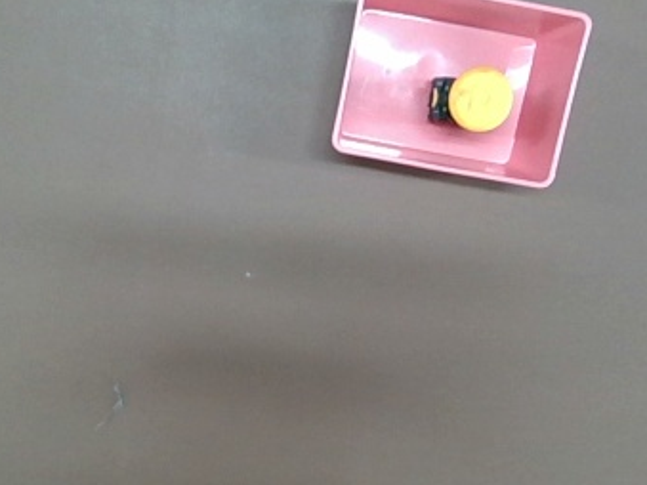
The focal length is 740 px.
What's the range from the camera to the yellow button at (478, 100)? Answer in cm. about 45.9 cm
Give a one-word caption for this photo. Tray
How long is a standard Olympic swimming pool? An Olympic swimming pool is 50 metres long.
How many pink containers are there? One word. One
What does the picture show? A round yellow object with a dark part beside it sits in a glossy, open container on a plain grey-brown surface.
